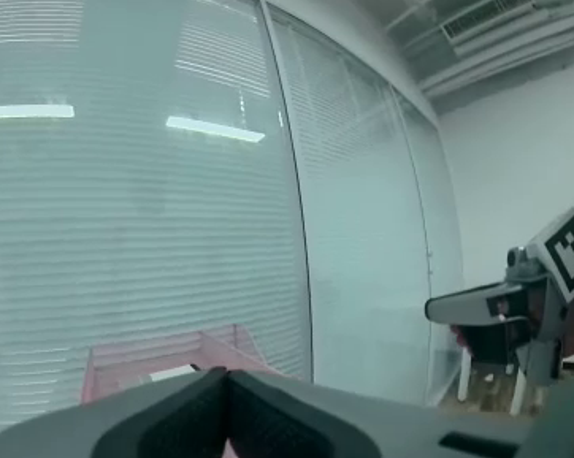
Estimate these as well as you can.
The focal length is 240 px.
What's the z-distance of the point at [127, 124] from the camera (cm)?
46.4 cm
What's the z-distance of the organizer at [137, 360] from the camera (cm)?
35.4 cm
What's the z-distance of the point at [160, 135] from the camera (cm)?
51.7 cm
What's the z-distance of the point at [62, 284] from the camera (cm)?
32.0 cm
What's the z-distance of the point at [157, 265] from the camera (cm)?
46.1 cm
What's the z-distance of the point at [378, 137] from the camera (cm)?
134.4 cm
